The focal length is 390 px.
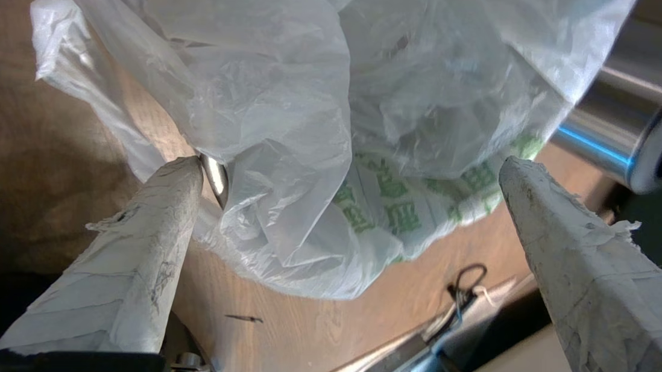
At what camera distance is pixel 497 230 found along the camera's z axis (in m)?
1.047

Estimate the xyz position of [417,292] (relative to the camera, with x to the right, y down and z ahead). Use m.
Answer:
(0.231, 0.285, 1.043)

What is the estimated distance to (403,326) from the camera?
3.730ft

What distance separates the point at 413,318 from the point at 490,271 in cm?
29.0

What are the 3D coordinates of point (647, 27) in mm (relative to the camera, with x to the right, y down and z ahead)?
(234, -117, 292)

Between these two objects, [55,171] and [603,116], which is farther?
[55,171]

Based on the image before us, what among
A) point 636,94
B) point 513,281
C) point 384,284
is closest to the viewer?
point 636,94

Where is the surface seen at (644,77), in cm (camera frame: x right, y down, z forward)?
(23.3, -8.0, 29.3)

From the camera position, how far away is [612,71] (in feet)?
1.025

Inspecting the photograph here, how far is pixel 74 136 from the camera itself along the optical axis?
38.8 cm

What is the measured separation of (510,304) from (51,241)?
5.042 feet

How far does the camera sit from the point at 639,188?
337 millimetres

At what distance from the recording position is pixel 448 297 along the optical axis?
1.178m

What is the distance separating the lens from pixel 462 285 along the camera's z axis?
1162mm

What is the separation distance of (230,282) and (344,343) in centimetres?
48.7

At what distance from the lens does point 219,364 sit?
0.779 m

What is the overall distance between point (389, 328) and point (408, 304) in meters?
0.100

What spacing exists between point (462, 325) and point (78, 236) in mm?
1263

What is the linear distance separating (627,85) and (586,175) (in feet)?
3.145

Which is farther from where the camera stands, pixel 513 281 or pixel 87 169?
pixel 513 281

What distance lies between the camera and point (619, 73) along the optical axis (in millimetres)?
308

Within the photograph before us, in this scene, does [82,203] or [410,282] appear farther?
[410,282]

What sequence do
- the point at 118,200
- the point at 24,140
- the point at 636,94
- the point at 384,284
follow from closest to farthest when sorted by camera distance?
1. the point at 636,94
2. the point at 24,140
3. the point at 118,200
4. the point at 384,284
